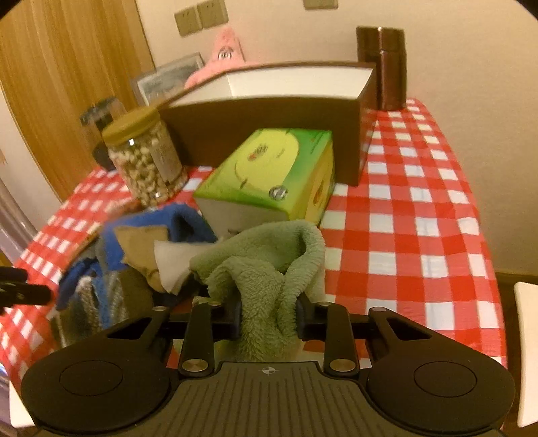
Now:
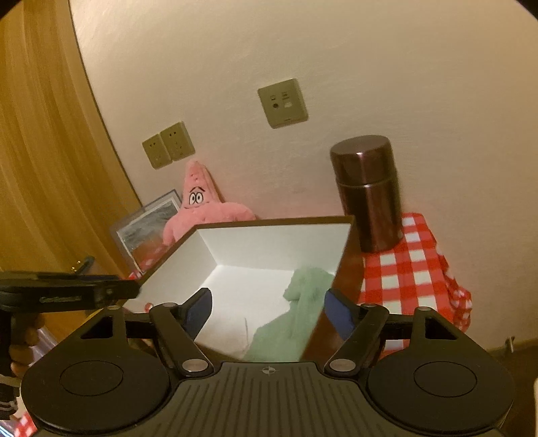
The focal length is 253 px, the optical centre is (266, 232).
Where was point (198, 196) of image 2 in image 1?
[227, 54]
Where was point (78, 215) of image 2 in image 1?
[99, 68]
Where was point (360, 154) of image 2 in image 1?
[380, 28]
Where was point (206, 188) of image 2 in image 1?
[235, 49]
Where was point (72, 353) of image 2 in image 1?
on the gripper
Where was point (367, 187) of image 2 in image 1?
[382, 52]
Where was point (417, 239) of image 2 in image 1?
[417, 110]
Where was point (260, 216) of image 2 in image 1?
hidden
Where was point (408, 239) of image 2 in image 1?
[409, 109]
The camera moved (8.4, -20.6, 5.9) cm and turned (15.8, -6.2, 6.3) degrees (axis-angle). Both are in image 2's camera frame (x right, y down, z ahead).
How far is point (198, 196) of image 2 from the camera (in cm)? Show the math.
In image 1: (227, 54)
Lens distortion: too large to triangulate
Depth ≈ 59.3 cm
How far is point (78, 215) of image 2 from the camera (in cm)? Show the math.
In image 1: (99, 68)
Lens distortion: too large to triangulate
Depth ≈ 56.1 cm
